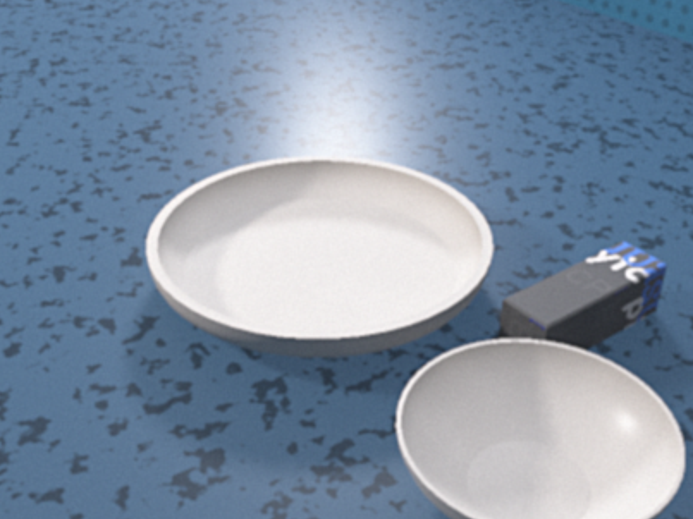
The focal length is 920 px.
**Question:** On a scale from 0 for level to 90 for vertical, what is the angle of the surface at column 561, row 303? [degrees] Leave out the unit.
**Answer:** 0

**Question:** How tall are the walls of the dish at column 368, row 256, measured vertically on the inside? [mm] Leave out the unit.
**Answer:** 15

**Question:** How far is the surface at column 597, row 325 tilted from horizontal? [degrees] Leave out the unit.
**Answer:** 90

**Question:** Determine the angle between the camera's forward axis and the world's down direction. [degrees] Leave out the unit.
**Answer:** 57

